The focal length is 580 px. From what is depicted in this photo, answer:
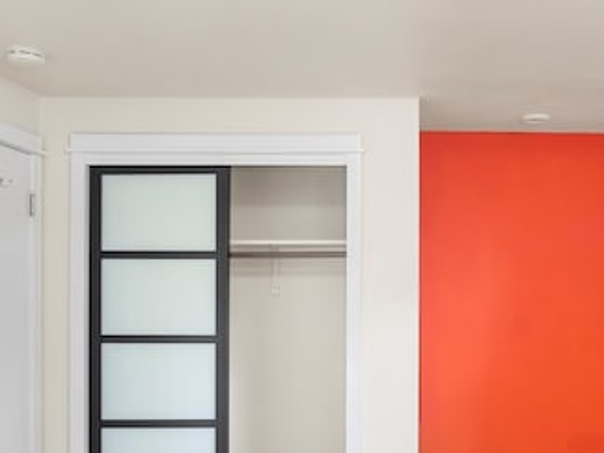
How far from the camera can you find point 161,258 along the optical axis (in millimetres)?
3113

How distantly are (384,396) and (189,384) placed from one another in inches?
39.7

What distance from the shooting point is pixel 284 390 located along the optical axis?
3.69 metres

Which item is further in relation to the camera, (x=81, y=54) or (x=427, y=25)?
(x=81, y=54)

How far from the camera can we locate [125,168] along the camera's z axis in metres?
3.17

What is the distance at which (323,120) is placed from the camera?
9.96ft

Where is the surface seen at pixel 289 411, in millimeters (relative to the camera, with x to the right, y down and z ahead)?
(-69, 1185, 3682)

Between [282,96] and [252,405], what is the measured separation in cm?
193

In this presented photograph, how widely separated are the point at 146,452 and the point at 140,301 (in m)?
0.77

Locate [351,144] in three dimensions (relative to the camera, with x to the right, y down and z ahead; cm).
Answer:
(26, -41, 299)

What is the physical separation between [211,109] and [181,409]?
1.54m

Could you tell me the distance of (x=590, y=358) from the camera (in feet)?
11.4

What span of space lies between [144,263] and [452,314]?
1841 mm

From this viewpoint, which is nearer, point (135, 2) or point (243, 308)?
point (135, 2)

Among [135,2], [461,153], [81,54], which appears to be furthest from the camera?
[461,153]

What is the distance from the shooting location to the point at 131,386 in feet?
10.1

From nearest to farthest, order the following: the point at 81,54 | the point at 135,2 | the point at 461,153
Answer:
the point at 135,2 → the point at 81,54 → the point at 461,153

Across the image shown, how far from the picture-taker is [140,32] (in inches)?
91.3

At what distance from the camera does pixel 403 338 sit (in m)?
2.87

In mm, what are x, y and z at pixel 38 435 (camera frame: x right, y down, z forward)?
(-1275, 1037, 3002)

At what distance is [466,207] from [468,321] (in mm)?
727

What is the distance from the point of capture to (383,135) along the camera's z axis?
2.99 metres

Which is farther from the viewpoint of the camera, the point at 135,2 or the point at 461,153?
the point at 461,153
